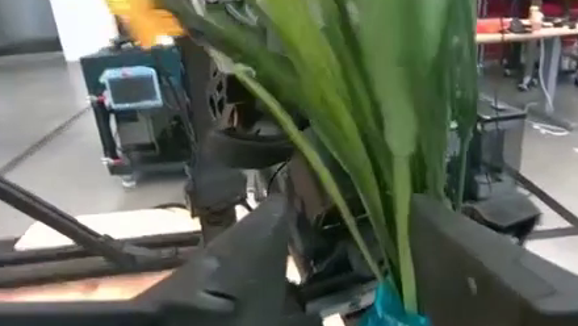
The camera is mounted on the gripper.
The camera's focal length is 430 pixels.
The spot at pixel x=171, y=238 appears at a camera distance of 68.7 centimetres.
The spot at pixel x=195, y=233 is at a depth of 69.3 centimetres.
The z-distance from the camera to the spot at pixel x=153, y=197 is 265.4 centimetres.
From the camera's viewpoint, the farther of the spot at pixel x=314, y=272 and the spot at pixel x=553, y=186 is the spot at pixel x=553, y=186.
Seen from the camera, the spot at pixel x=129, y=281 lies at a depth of 63.5 centimetres.
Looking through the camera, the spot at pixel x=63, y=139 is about 376.4 centimetres away.
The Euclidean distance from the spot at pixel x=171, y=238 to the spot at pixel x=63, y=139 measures 356.5 centimetres.
